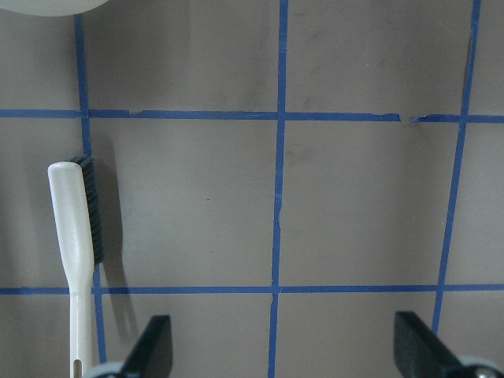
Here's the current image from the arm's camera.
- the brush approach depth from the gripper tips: 25.8 centimeters.
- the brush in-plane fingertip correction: 21.8 centimeters to the left, 4.4 centimeters up.
